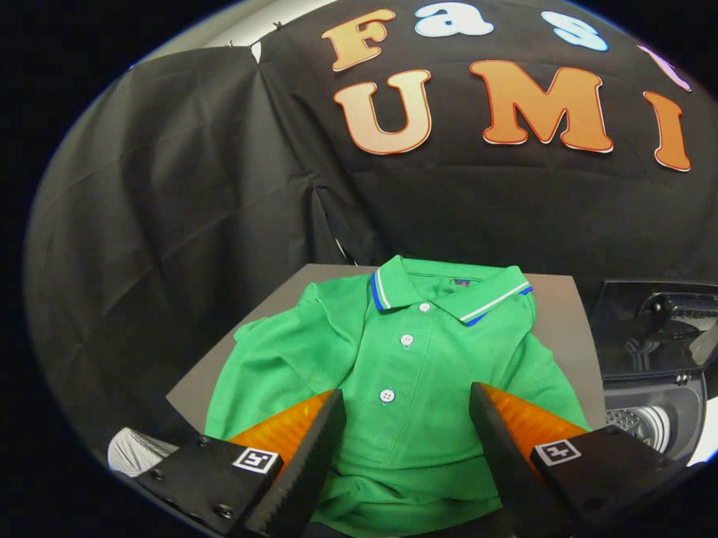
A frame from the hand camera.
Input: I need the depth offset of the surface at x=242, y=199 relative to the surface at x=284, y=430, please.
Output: Approximately 56.3 cm.
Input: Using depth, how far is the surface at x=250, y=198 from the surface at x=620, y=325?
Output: Approximately 139.6 cm.
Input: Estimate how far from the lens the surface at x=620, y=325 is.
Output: Approximately 58.7 cm.
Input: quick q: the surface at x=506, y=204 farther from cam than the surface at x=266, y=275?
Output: No.
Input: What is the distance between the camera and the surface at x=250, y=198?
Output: Approximately 67.3 cm.
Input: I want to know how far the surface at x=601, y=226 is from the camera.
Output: Approximately 49.8 cm.
